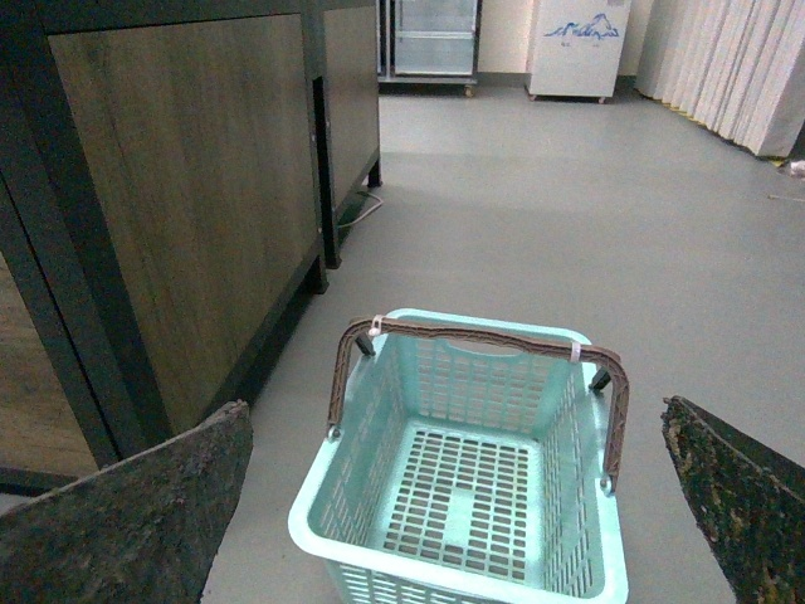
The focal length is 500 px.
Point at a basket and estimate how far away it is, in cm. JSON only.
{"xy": [459, 485], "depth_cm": 70.4}
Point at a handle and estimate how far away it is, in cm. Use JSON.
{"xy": [596, 355], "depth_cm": 46.0}
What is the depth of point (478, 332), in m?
0.482
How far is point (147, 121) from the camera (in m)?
0.489
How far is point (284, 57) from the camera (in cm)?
83.9
